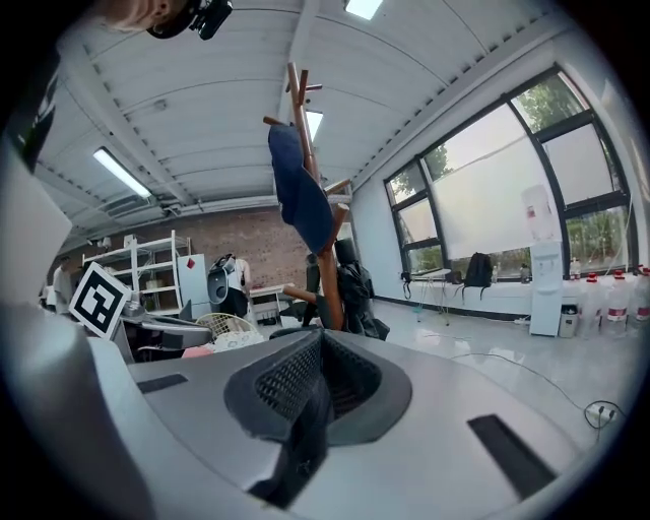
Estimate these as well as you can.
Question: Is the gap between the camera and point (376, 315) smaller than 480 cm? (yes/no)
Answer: yes

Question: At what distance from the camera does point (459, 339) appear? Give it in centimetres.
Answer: 111.5 cm

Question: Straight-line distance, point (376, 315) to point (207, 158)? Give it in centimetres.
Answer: 365.4 cm

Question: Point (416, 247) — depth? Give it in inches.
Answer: 98.6 in

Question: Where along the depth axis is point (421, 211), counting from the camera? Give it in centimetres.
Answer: 231.5 cm

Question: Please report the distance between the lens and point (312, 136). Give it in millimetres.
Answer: 1524 mm

